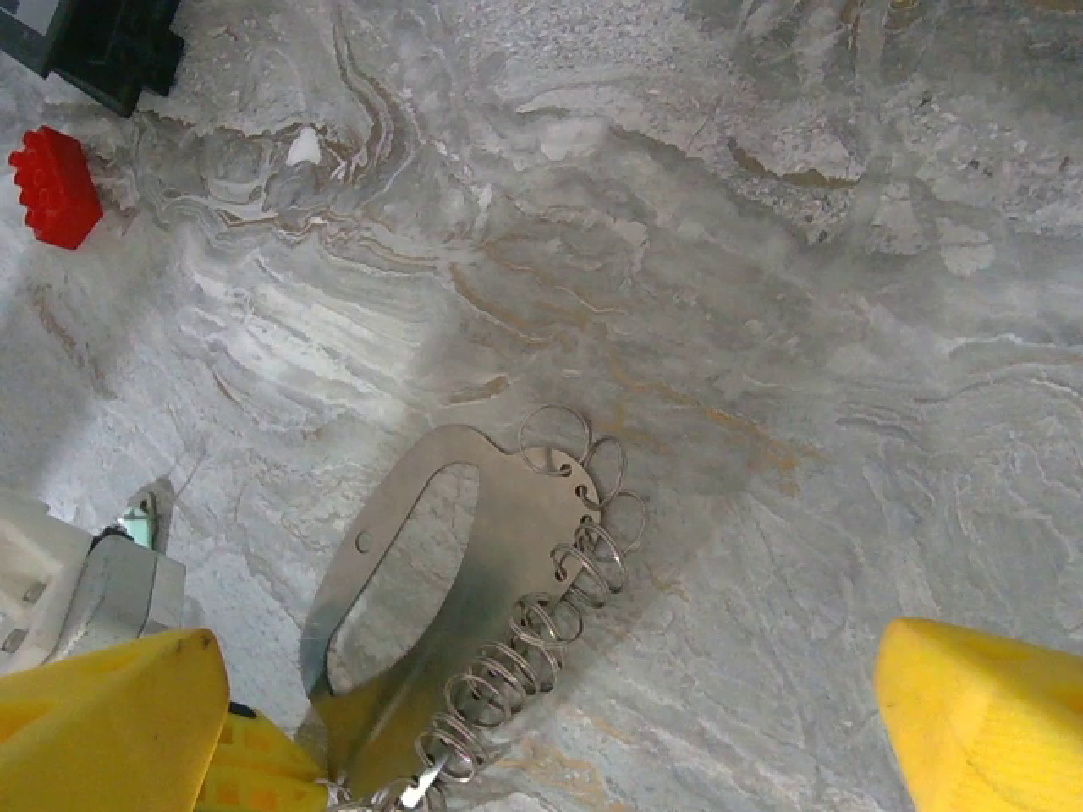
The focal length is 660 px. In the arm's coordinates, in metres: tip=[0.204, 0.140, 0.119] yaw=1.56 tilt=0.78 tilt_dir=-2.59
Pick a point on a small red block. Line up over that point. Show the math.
Small red block: at (58, 195)
Spot straight below the gripper: (727, 594)
Offset right in the picture ≈ -0.332 m
Offset up in the picture ≈ 0.201 m
Picture right, in the arm's axes = (cos(yaw), sin(yaw)) = (cos(1.56), sin(1.56)) = (0.011, 1.000)
Picture up, in the arm's axes = (-sin(yaw), cos(yaw)) = (-1.000, 0.011)
Move = offset right * picture right + offset up * picture up = -0.332 * (0.011, 1.000) + 0.201 * (-1.000, 0.011) = (-0.205, -0.330) m
Target = tip + move = (0.204, 0.140) + (-0.205, -0.330) = (-0.001, -0.190) m
Length of the move = sqrt((-0.205)^2 + (-0.330)^2) = 0.388 m
Already lined up (within 0.02 m)? 0.388 >= 0.02, so no
